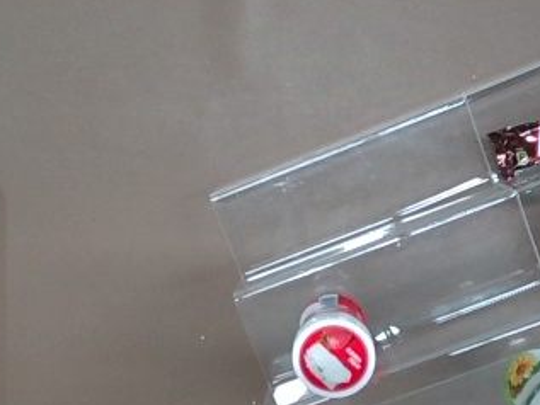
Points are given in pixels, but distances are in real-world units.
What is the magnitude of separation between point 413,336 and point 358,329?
203mm

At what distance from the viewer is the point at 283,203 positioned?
57.9 centimetres

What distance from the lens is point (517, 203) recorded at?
55.6cm

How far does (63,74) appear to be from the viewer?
59.4 cm

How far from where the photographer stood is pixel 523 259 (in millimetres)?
564

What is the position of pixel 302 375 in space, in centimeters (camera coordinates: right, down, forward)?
(2.0, 10.5, 40.3)

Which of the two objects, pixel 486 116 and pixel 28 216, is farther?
pixel 28 216

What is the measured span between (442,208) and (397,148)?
0.205 ft

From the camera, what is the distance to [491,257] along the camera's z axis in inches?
22.37

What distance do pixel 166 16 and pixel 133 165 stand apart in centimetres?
12.8

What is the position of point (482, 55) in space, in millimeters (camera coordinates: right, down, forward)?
(175, -121, 555)

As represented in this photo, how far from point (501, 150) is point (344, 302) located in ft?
0.547

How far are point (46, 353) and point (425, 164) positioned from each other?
1.228 feet

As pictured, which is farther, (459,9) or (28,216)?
(28,216)

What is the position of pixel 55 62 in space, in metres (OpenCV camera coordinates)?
(-0.180, -0.118, 0.594)

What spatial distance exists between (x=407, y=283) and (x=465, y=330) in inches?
2.54

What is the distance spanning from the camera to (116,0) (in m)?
0.583

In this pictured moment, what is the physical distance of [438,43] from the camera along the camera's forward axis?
55.9cm

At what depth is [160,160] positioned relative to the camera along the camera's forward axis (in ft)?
1.935

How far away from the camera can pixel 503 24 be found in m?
0.553
